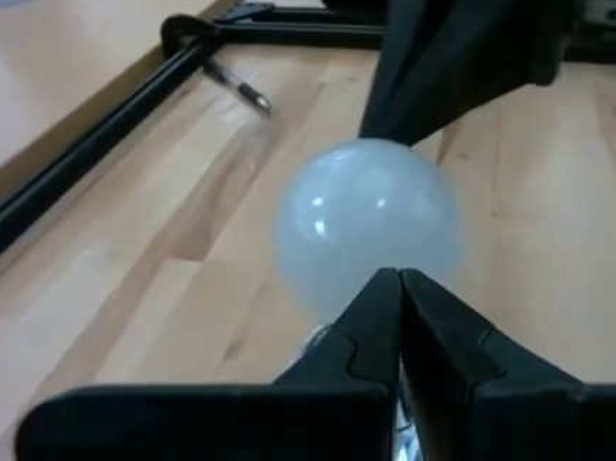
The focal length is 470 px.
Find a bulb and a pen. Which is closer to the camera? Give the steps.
Bulb: at (370, 218), depth: about 11.8 cm
Pen: at (214, 69), depth: about 50.9 cm
Comparison: 11.8 < 50.9
Answer: bulb
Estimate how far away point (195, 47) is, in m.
0.527
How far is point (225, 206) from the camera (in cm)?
34.9
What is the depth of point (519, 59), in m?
0.172
